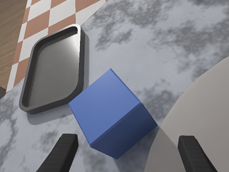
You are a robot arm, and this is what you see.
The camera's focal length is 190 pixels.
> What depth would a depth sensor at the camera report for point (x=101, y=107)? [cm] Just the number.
13.2
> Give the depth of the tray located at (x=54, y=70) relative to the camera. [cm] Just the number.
24.8
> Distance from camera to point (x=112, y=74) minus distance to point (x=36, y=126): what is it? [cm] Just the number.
-7.0
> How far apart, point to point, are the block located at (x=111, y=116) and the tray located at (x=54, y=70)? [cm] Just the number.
14.9
